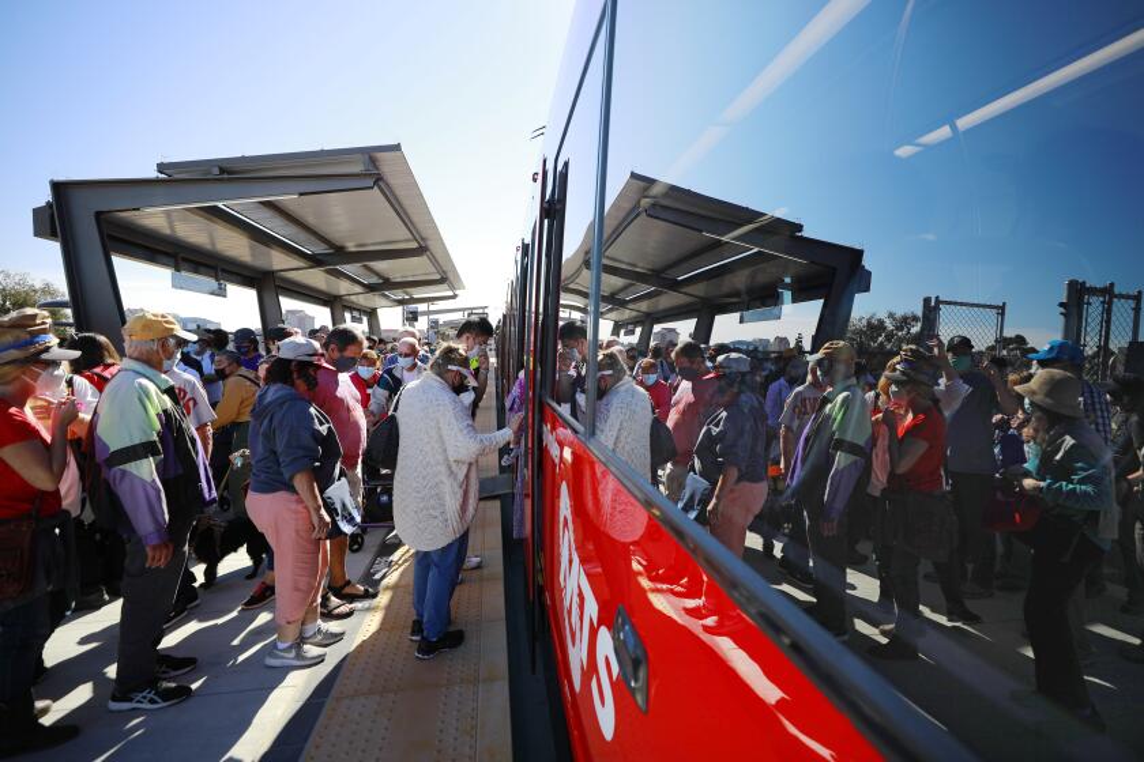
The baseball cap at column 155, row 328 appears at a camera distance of 258.5 cm.
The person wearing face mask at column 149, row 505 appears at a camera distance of 246.2 cm.
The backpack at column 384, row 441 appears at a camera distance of 286.7 cm.
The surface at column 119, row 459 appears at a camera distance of 241.1 cm.
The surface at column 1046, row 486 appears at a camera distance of 80.0 cm.
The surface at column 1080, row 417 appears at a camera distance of 81.1 cm.
